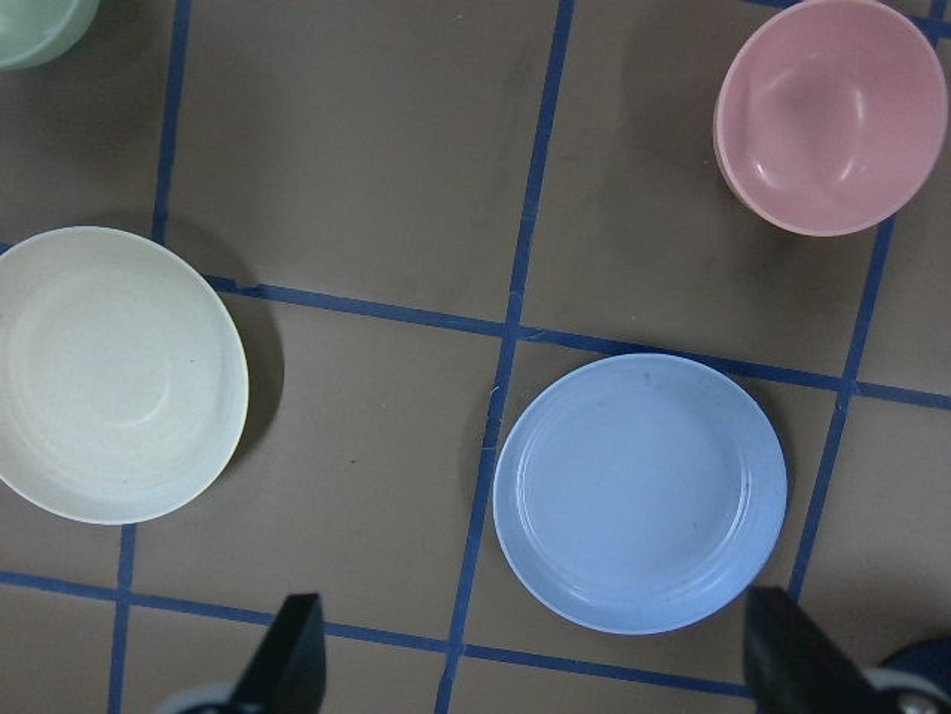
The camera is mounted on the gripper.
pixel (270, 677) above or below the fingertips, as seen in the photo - below
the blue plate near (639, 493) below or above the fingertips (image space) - above
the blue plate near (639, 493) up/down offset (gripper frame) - 76 millimeters down
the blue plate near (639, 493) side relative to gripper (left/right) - right
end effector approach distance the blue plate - 329 millimeters
